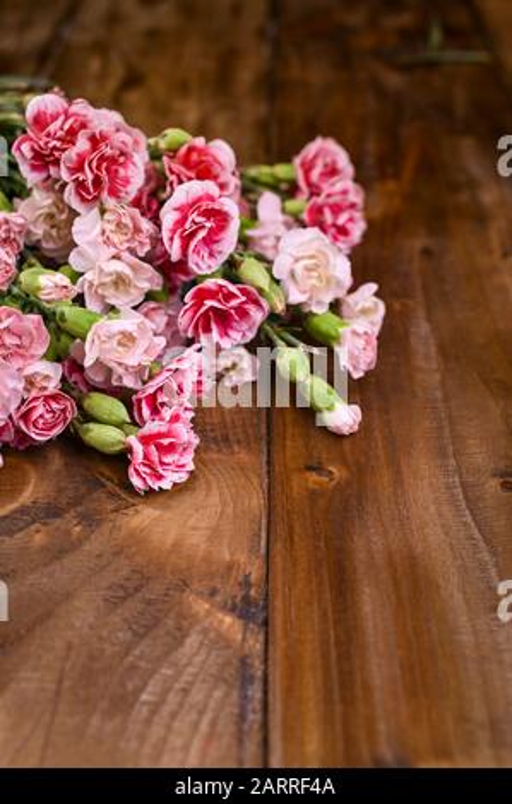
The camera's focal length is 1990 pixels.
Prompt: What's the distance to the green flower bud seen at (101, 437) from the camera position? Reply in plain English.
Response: The estimated depth of the green flower bud seen at (101, 437) from the camera is 36.6 inches.

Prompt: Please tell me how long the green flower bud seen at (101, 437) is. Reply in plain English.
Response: Tip to tip, the green flower bud seen at (101, 437) measures about 0.9 inches.

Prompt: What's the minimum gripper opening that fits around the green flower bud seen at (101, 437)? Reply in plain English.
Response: Edge to edge, the green flower bud seen at (101, 437) spans 0.5 inches.

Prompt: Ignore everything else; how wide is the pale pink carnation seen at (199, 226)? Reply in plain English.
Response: The pale pink carnation seen at (199, 226) measures 1.5 inches across.

